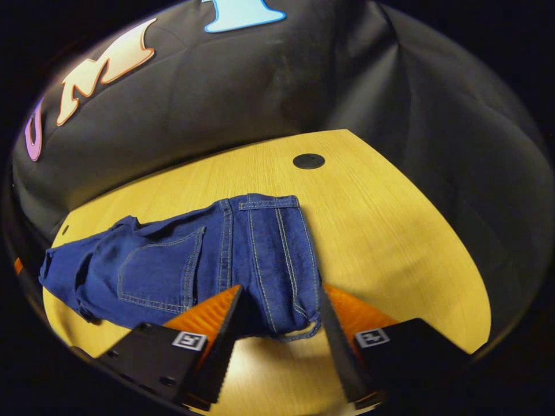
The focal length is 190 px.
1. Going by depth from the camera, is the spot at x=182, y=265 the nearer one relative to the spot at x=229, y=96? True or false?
True
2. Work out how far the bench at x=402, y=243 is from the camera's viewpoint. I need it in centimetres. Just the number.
17.3
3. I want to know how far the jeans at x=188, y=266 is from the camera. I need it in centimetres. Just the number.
16.5
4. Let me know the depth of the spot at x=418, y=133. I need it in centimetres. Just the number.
36.6
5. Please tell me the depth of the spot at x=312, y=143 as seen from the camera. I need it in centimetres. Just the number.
37.6
